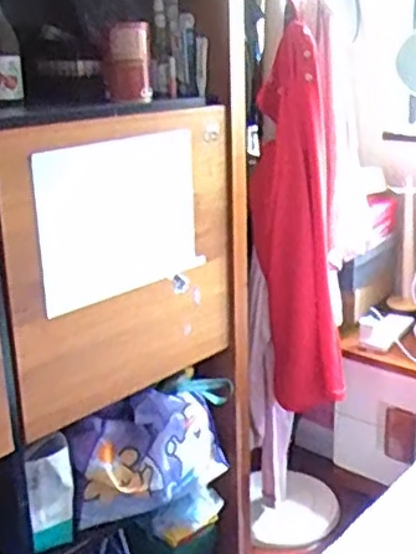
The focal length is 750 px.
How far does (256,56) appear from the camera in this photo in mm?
2115

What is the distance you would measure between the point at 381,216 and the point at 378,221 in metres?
0.060

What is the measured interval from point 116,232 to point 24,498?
0.568m

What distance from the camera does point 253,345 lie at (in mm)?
2169

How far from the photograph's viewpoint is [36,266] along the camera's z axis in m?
1.391

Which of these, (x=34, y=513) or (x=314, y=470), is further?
(x=314, y=470)

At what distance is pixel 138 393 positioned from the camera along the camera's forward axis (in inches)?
68.66

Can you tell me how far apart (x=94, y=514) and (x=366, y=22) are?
1963 mm

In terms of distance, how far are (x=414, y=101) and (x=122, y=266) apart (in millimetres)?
1609

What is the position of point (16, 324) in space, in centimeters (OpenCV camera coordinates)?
(-34.8, 8.8, 138.0)

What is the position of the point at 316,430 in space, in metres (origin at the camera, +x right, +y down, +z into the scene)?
(0.411, 0.583, 2.820)

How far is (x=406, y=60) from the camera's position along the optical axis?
2716mm

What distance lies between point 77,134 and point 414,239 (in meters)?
1.614

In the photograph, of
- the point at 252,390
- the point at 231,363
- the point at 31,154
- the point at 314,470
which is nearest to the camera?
the point at 31,154

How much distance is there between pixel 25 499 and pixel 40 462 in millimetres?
99

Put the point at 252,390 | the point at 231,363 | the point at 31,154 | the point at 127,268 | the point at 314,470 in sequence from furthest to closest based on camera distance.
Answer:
the point at 314,470, the point at 252,390, the point at 231,363, the point at 127,268, the point at 31,154

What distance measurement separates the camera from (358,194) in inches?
88.24

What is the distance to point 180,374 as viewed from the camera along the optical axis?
1.804 meters

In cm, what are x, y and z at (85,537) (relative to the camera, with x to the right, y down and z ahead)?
(-28.3, 60.0, 172.6)

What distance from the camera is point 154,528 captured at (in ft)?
6.375

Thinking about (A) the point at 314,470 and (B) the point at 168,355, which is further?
(A) the point at 314,470

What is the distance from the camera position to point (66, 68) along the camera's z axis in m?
1.603

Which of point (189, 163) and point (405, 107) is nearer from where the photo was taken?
point (189, 163)
